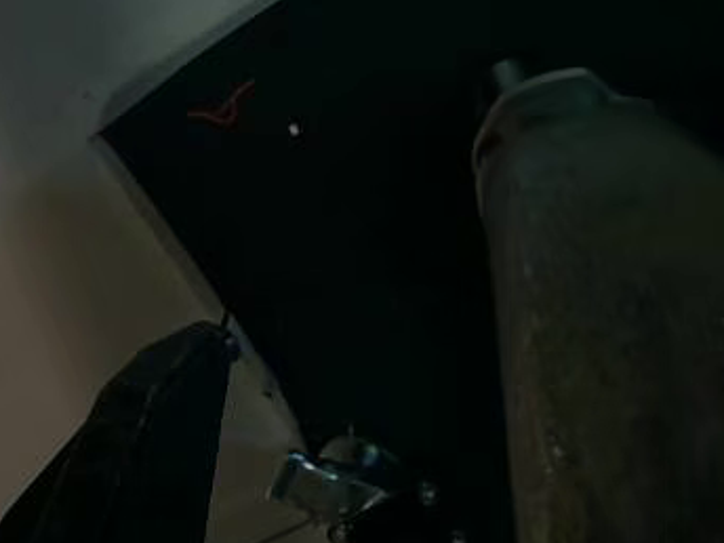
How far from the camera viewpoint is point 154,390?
90 millimetres

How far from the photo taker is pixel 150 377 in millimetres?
93

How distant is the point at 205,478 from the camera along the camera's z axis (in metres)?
0.101

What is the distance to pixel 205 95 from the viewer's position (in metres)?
0.587
